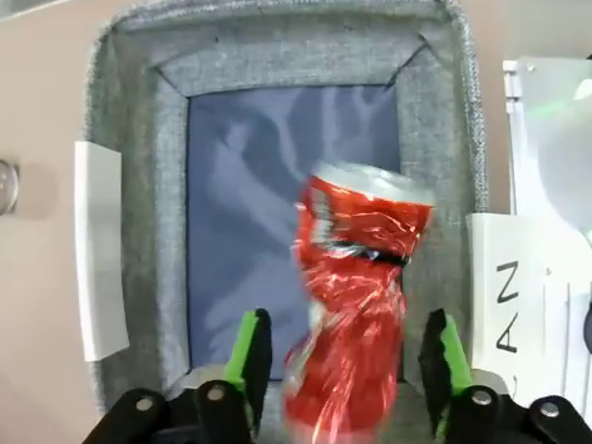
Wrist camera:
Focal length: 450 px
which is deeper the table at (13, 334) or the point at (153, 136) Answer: table at (13, 334)
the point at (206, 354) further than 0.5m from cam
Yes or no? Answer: No.
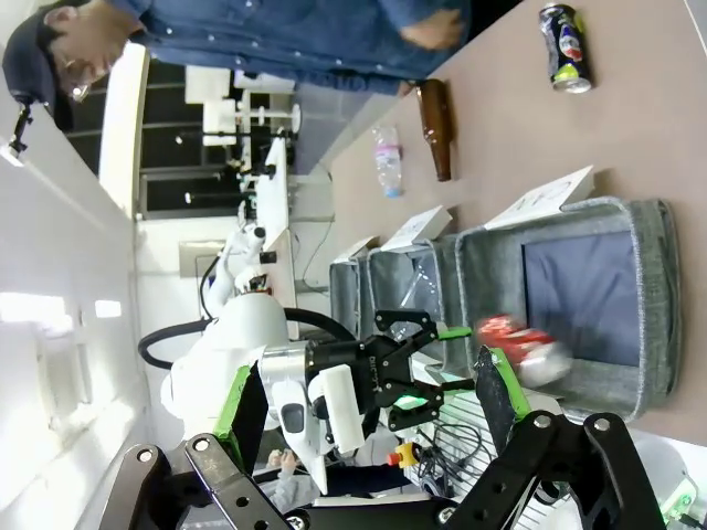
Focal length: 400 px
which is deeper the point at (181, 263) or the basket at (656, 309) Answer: point at (181, 263)
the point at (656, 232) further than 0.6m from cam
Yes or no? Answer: No.
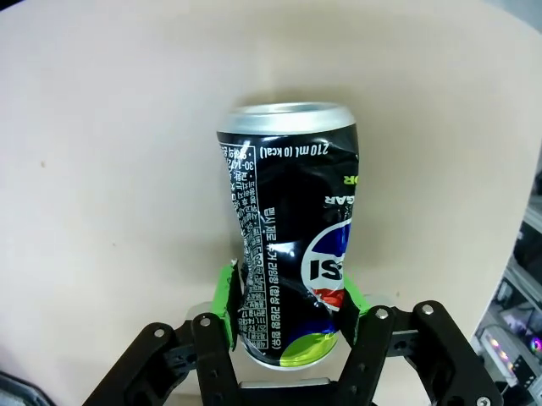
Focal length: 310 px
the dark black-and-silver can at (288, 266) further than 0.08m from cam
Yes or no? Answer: Yes.
